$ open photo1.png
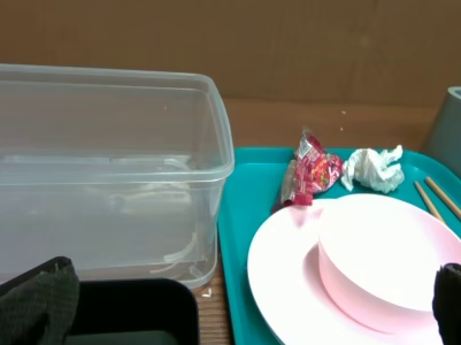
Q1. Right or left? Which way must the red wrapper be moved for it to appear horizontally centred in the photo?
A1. left

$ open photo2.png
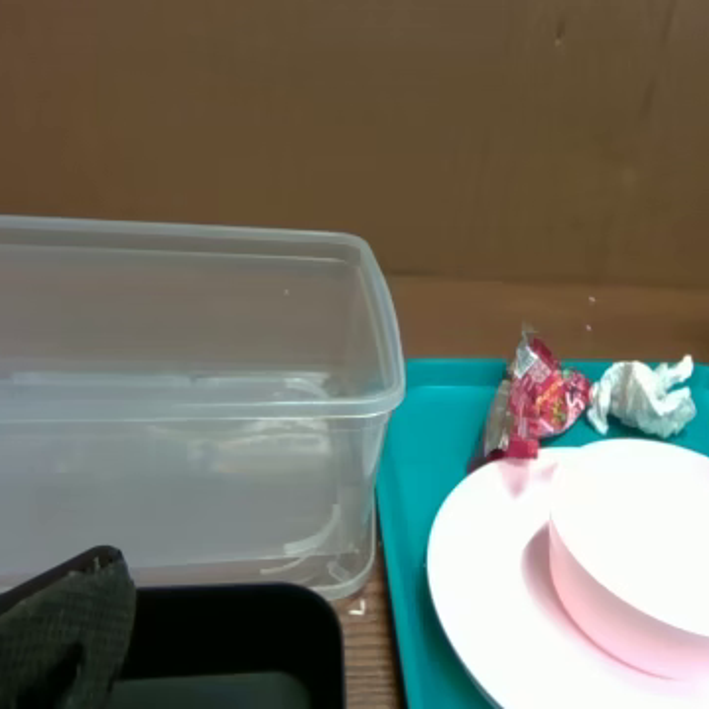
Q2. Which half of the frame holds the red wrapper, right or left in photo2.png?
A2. right

